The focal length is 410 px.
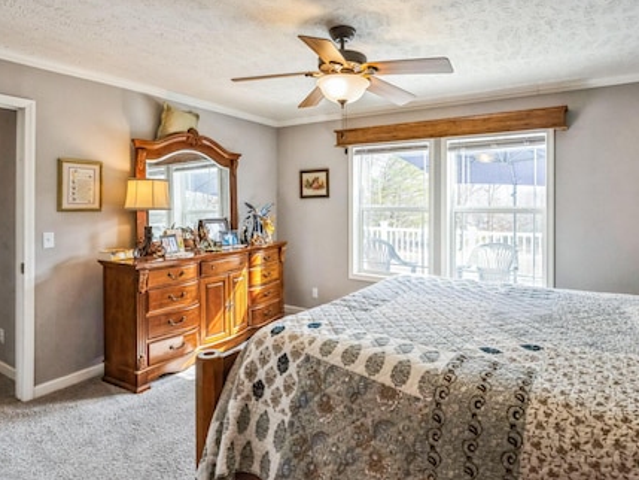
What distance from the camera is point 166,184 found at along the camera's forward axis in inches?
144

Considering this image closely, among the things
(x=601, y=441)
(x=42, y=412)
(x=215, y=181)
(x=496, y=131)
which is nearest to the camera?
(x=601, y=441)

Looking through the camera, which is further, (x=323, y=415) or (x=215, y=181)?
(x=215, y=181)

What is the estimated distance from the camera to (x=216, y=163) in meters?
4.36

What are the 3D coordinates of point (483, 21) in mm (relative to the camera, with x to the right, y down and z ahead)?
(974, -1292, 2330)

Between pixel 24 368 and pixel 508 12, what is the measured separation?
13.1 ft

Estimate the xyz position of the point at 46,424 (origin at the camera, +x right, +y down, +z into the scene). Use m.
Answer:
(-1.74, 1.18, 2.78)

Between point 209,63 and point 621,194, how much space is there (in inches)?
137

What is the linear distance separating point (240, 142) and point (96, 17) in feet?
7.80

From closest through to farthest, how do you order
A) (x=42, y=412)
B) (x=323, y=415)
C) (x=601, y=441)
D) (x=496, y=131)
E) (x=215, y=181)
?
(x=601, y=441), (x=323, y=415), (x=42, y=412), (x=496, y=131), (x=215, y=181)

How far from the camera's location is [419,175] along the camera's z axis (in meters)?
4.32

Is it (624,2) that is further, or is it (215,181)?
(215,181)

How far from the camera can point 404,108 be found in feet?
13.9

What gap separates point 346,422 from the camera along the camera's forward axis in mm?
1521

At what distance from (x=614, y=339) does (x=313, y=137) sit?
3871mm

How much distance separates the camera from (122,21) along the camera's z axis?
8.00 feet

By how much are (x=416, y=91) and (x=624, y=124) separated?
69.2 inches

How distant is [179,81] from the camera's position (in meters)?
3.55

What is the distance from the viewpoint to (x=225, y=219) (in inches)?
177

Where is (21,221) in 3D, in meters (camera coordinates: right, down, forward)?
(-2.15, -0.14, 3.11)

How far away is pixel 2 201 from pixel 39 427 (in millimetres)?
1898

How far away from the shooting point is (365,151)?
4616 millimetres
